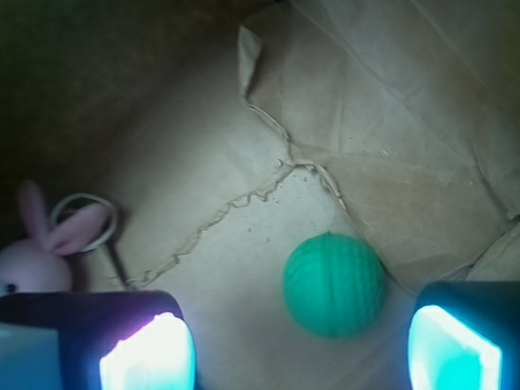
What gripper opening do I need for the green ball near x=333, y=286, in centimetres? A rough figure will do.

Just about 4 centimetres.

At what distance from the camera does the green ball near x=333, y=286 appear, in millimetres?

I'd estimate 124 millimetres.

